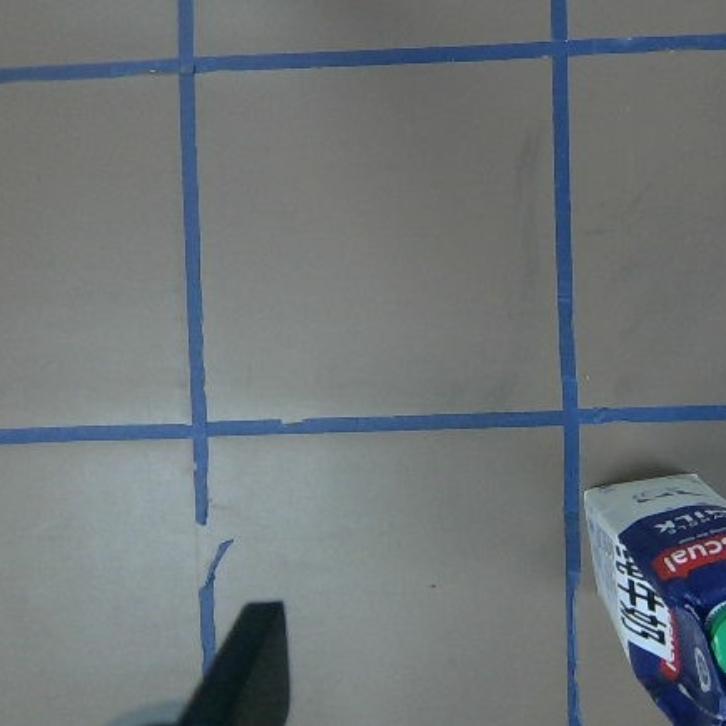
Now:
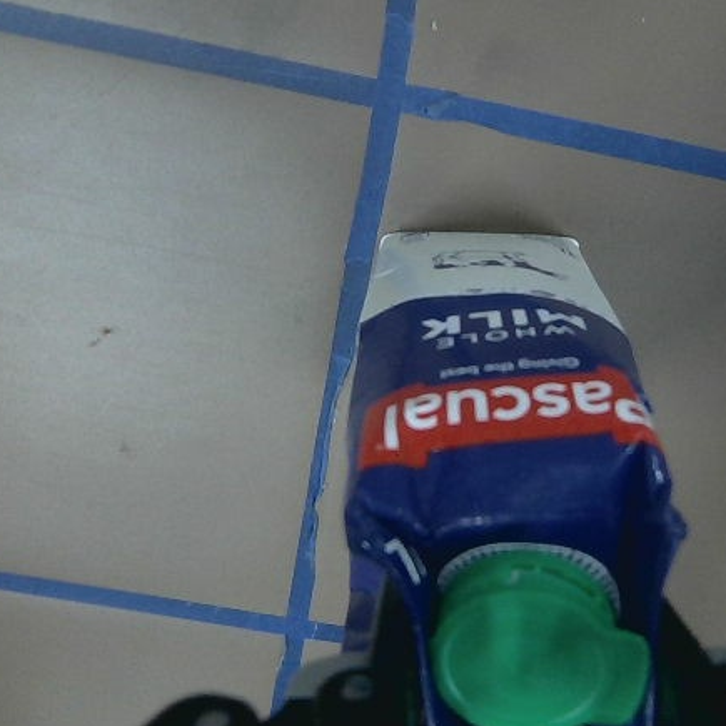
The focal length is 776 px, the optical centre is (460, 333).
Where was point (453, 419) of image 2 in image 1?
[693, 557]
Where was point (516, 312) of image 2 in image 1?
[696, 513]
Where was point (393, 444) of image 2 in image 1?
[673, 570]
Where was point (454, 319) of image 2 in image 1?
[669, 522]
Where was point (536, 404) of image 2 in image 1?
[724, 545]
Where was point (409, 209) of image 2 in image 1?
[595, 475]
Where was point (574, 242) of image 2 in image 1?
[695, 475]
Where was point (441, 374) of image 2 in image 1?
[679, 542]
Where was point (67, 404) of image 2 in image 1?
[411, 643]
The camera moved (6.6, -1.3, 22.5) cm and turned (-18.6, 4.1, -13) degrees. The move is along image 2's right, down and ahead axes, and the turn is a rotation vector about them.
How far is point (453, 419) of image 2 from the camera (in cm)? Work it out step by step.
Match in image 1: (693, 557)
Lens distortion: small
Corrected for the turn = (693, 557) rotated by (18.6, -4.1, 13) degrees = (599, 337)
Parallax in x = 599 − 453 = 146 px
Pixels from centre = 599 − 460 = 139 px
Depth = (focal length × move right − pixels from centre × move ahead) / parallax = (776 × 6.6 − 139 × 22.5) / 146 = (5121.6 − 3127.5) / 146 = 1994.1 / 146 = 13.7 cm
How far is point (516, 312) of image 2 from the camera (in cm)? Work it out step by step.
Match in image 1: (696, 513)
Lens distortion: small
Corrected for the turn = (696, 513) rotated by (18.6, -4.1, 13) degrees = (614, 299)
Parallax in x = 614 − 516 = 98 px
Pixels from centre = 614 − 460 = 154 px
Depth = (focal length × move right − pixels from centre × move ahead) / parallax = (776 × 6.6 − 154 × 22.5) / 98 = (5121.6 − 3465) / 98 = 1656.6 / 98 = 16.9 cm
